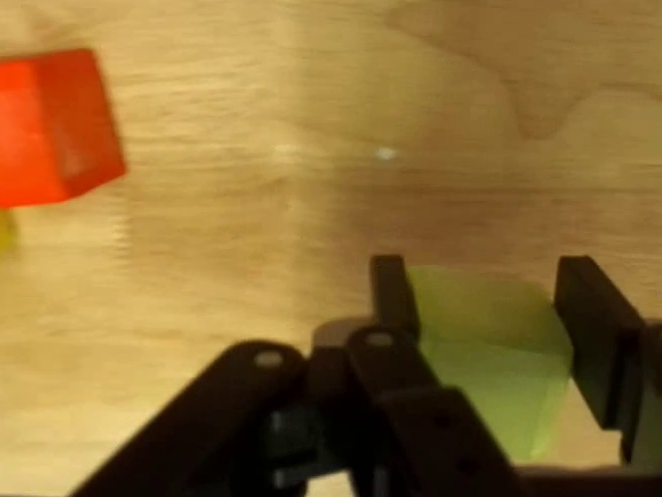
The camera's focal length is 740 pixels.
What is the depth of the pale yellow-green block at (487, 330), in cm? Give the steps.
Actual size: about 4.1 cm
Endpoints: (430, 267), (559, 410)
Apparent size = sqrt((559 - 430)^2 + (410 - 267)^2) = 193 px
Depth = focal length * actual size / apparent size = 740 * 4.1 / 193 = 15.7 cm
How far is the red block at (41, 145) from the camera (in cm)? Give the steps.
Actual size: about 3.9 cm
Endpoints: (20, 59), (55, 201)
Apparent size = sqrt((55 - 20)^2 + (201 - 59)^2) = 146 px
Depth = focal length * actual size / apparent size = 740 * 3.9 / 146 = 19.8 cm
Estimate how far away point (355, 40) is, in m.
0.224
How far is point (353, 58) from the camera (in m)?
0.226
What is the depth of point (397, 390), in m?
0.109
